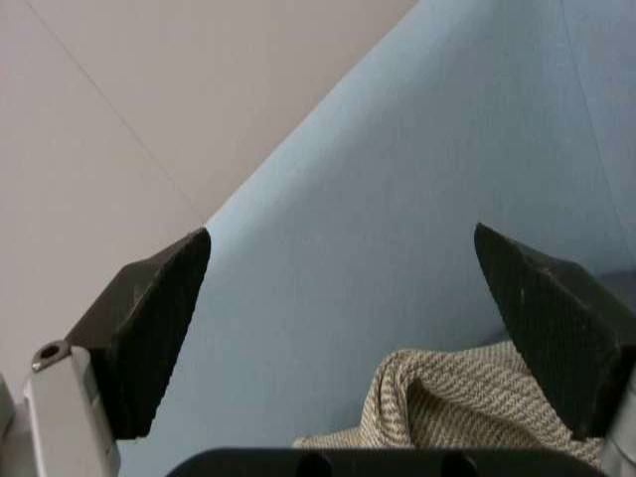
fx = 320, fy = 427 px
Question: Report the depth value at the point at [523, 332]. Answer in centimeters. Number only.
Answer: 9.4

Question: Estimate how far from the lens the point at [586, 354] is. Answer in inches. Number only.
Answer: 2.9

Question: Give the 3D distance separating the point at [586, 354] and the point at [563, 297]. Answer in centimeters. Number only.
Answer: 1.1

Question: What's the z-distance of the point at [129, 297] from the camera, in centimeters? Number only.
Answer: 8.3

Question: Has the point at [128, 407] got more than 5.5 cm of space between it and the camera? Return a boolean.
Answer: True

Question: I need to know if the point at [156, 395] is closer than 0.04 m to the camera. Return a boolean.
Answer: False

